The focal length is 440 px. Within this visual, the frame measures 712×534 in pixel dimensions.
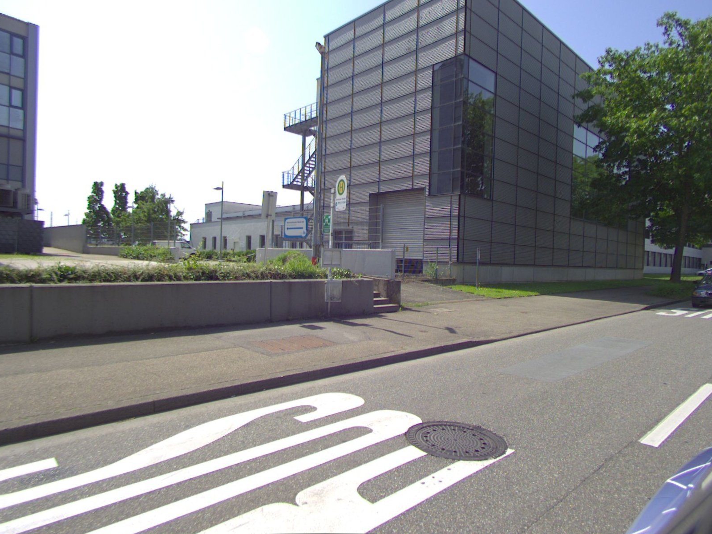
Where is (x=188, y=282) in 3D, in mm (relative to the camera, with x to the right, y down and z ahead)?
(-3046, 281, 7861)

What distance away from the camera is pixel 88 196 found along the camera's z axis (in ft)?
232

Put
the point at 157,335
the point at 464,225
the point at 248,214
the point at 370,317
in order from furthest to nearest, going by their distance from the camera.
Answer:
the point at 248,214, the point at 464,225, the point at 370,317, the point at 157,335

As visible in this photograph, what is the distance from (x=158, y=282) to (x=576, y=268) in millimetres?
31745

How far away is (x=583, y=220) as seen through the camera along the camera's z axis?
33.3 m

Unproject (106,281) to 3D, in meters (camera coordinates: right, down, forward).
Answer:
(-4.26, 0.24, 7.27)

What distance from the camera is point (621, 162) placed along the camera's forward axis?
82.0 feet

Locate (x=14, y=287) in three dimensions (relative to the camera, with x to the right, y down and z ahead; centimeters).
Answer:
(-488, 28, 600)

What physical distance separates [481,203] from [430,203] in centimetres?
257

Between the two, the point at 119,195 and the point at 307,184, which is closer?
the point at 307,184

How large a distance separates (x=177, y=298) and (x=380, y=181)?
19253mm

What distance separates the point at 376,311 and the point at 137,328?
19.6 feet

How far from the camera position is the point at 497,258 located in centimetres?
2467

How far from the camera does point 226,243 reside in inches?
1841

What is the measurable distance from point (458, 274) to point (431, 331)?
13536mm

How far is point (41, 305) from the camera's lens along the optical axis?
6.24 metres

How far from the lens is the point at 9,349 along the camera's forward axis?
5747mm

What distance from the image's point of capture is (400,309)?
1214 cm

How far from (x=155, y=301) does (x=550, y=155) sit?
2791 cm

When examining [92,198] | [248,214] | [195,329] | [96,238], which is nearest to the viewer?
[195,329]

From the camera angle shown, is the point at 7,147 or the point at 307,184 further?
the point at 307,184

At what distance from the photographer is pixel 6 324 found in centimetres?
593

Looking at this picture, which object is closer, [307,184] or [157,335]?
[157,335]
